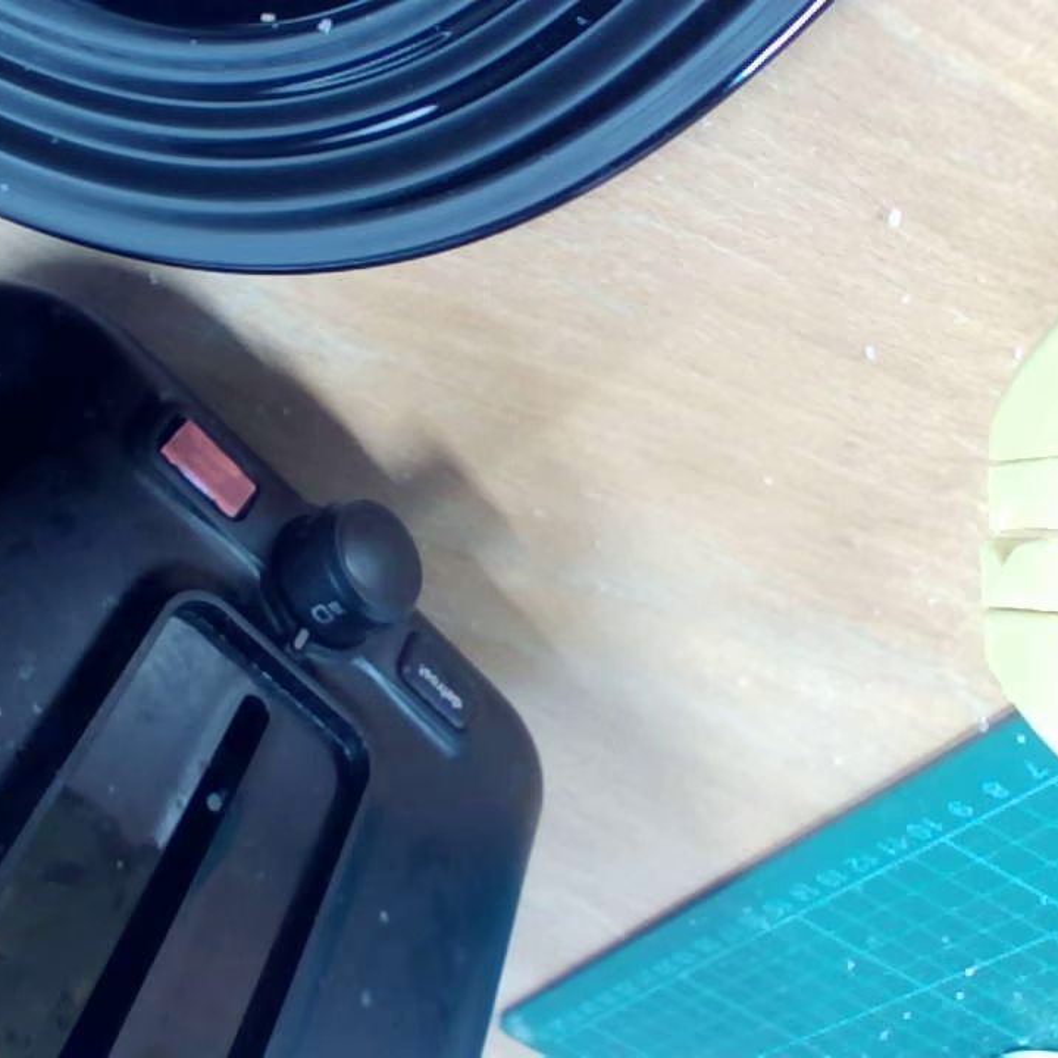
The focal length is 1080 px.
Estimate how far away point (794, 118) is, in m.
0.239
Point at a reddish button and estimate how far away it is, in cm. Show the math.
Pixel: (207, 469)
Opposite edges: (171, 432), (248, 504)
Size in the image = √((248 − 171)² + (504 − 432)²) = 105 px
True size ≈ 2.7 cm
Distance from the camera = focal length × true size / size in the image = 1080 × 2.7 / 105 = 27.8 cm
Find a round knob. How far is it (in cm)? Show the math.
Pixel: (343, 573)
Opposite edges: (309, 513), (374, 631)
Size in the image = √((374 − 309)² + (631 − 513)²) = 135 px
True size ≈ 3.6 cm
Distance from the camera = focal length × true size / size in the image = 1080 × 3.6 / 135 = 28.8 cm
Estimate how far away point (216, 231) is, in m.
0.272
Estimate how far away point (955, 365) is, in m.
0.263
